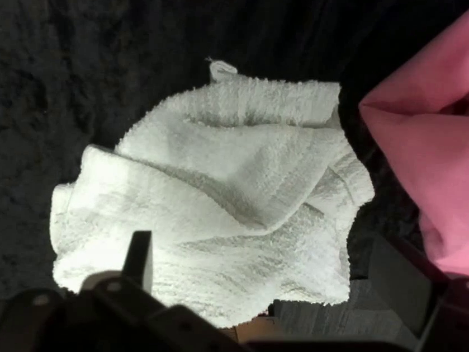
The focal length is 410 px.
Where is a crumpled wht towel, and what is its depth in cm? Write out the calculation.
Position in the image: (218, 203)
Endpoints: (80, 168), (354, 219)
Size in pixels = √((354 − 80)² + (219 − 168)²) = 279 px
Physical size ≈ 15.4 cm
Distance = focal length × physical size ÷ size in pixels = 410 × 15.4 ÷ 279 = 22.6 cm
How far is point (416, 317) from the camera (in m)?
0.13
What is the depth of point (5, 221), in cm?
27.1
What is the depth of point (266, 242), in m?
0.21
